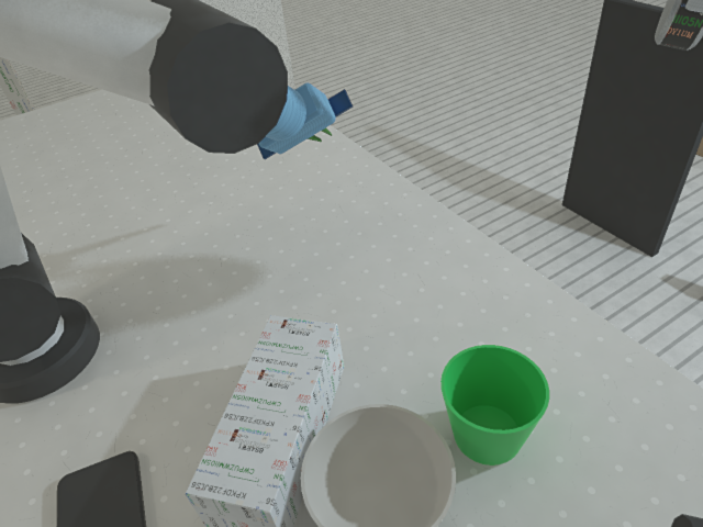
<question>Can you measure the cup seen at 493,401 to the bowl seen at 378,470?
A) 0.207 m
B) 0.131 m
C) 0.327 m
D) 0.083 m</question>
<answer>B</answer>
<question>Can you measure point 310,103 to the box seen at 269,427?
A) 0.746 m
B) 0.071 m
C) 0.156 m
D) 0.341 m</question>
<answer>D</answer>
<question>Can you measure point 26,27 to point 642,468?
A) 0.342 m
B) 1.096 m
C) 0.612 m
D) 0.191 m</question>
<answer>C</answer>
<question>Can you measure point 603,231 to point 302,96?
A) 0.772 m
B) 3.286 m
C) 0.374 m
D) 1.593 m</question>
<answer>D</answer>
